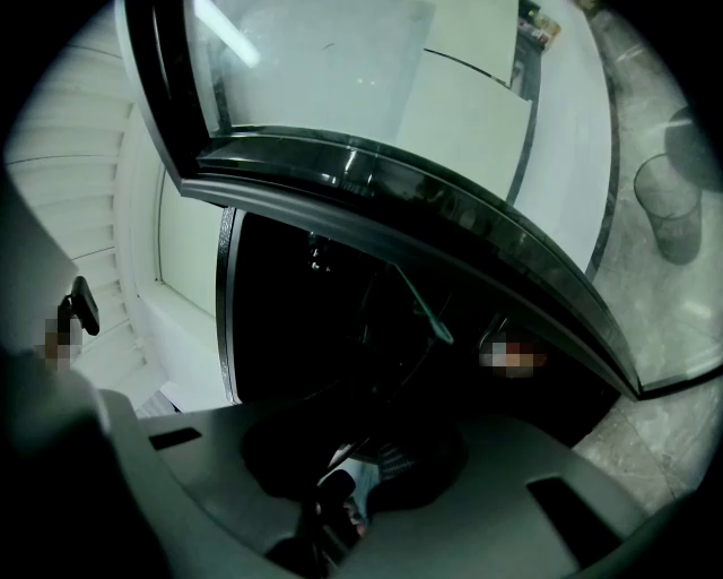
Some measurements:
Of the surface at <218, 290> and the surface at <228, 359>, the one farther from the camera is the surface at <228, 359>.
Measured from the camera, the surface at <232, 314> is 17.9 cm away.
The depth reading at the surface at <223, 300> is 17.2 cm.
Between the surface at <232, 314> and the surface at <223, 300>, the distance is 2.1 cm.
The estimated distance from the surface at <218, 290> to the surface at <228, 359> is 10.5 cm.
